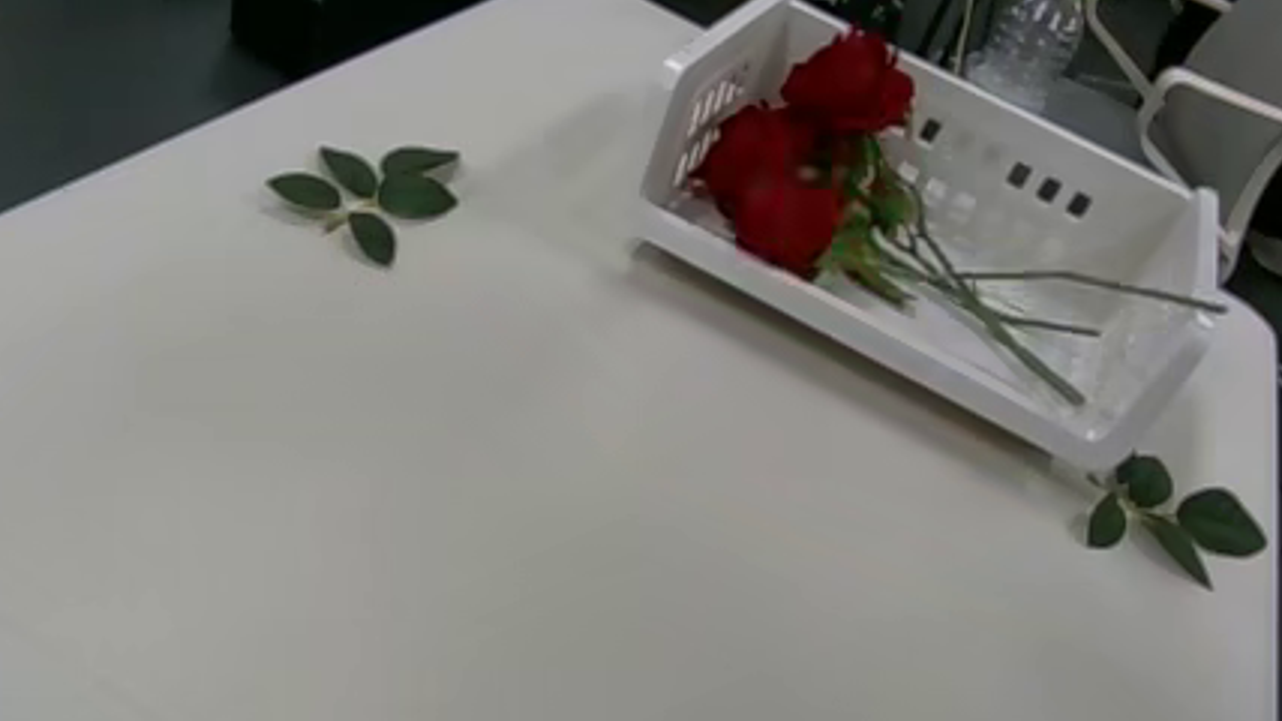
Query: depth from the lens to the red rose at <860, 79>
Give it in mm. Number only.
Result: 796
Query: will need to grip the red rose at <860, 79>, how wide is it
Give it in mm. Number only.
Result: 70
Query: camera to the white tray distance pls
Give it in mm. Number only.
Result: 902
